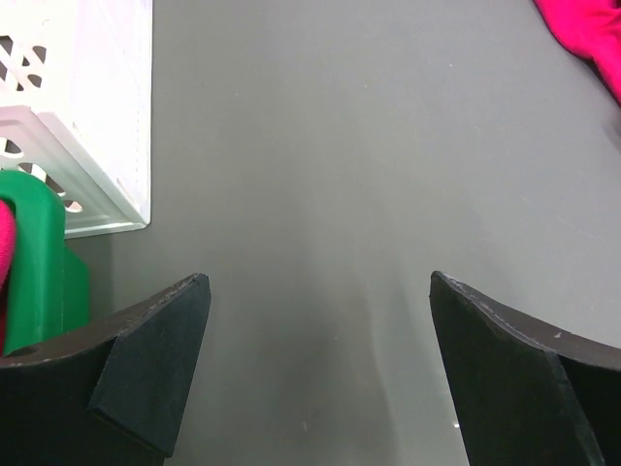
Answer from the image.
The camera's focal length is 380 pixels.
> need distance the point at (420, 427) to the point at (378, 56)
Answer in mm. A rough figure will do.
approximately 231 mm
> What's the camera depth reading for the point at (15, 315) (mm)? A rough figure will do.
approximately 123 mm
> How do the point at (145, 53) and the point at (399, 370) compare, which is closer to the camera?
the point at (399, 370)
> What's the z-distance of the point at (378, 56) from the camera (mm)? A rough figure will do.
approximately 263 mm
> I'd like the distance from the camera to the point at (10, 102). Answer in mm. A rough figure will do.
approximately 122 mm
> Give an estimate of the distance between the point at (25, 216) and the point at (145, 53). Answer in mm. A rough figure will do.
approximately 152 mm
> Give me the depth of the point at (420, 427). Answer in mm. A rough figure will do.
approximately 167 mm
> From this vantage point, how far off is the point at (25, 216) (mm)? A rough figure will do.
approximately 136 mm
